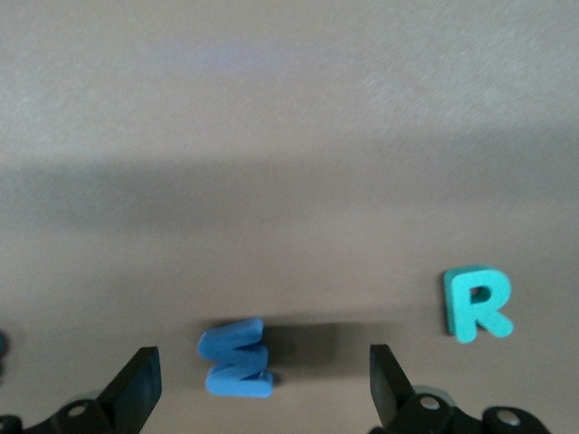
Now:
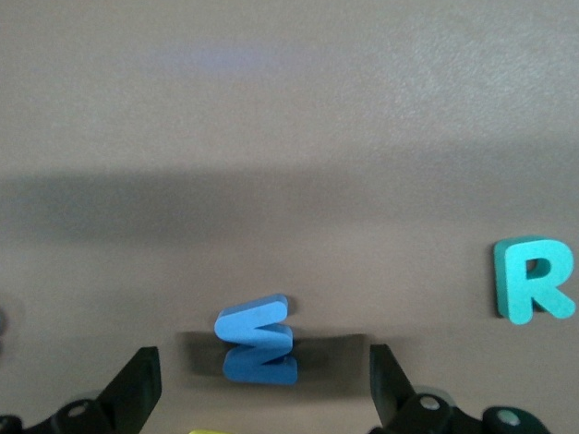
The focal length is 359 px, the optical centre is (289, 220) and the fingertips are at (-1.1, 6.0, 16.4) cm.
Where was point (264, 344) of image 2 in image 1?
[243, 362]
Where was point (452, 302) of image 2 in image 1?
[408, 322]
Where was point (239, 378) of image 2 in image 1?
[221, 392]
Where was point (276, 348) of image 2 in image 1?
[254, 365]
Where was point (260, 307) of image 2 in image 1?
[239, 330]
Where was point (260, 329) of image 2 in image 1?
[239, 349]
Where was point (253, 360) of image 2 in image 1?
[233, 376]
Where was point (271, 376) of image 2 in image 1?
[248, 390]
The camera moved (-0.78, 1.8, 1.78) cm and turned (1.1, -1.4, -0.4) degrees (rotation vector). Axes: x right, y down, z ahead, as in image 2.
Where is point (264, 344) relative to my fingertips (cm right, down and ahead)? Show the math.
Same point in image 1: (243, 362)
Lens distortion: small
With the camera's turn undone = (243, 362) rotated by (-1.1, 1.4, 0.4) degrees = (251, 369)
Shift in y = 369 - 344 = 25 px
Pixels from centre = 369 - 220 = 149 px
Depth = (focal length * move down - pixels from centre * move ahead) / shift = (359 * 1.8 - 149 * 1.78) / 25 = (646.2 - 265.22) / 25 = 380.98 / 25 = 15.2 cm
Right of the camera = (x - centre x) * depth / focal length = (264 - 289) * 15.2 / 359 = -1.1 cm
Down from the camera = (y - centre y) * depth / focal length = (344 - 220) * 15.2 / 359 = 5.3 cm
From the fingertips = (right, down, depth) - fingertips = (-1.1, 5.3, 15.2) - (-1.1, 6.0, 16.4) = (0.0, -0.7, -1.2) cm
If I closed now, would that point be between the fingertips? yes
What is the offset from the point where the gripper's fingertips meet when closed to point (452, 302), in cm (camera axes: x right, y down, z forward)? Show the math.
Same point in image 1: (408, 322)
Lens distortion: small
With the camera's turn undone = (408, 322) rotated by (-1.1, 1.4, 0.4) degrees = (418, 331)
Shift in x = 418 - 452 = -34 px
Pixels from centre = 418 - 289 = 129 px
Depth = (focal length * move right - pixels from centre * move ahead) / shift = (359 * (-0.78) - 129 * 1.78) / (-34) = (-280.02 - 229.62) / (-34) = -509.64 / (-34) = 15.0 cm
Right of the camera = (x - centre x) * depth / focal length = (452 - 289) * 15.0 / 359 = 6.8 cm
Down from the camera = (y - centre y) * depth / focal length = (302 - 220) * 15.0 / 359 = 3.4 cm
From the fingertips = (right, down, depth) - fingertips = (6.8, 3.4, 15.0) - (-1.1, 6.0, 16.4) = (7.9, -2.6, -1.4) cm
If I closed now, would that point be between the fingertips? no
